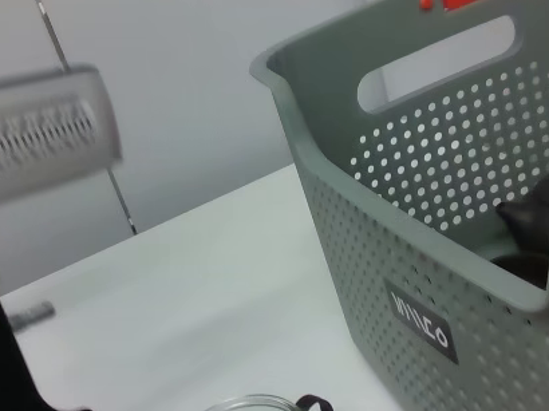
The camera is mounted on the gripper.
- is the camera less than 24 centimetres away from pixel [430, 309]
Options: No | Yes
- No
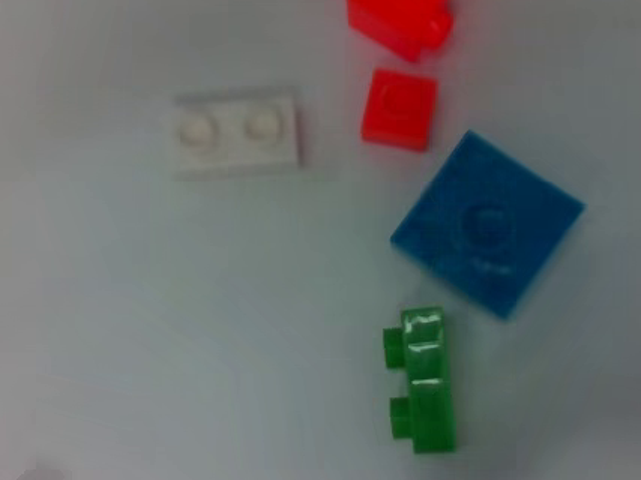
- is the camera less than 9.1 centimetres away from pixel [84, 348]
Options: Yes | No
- No
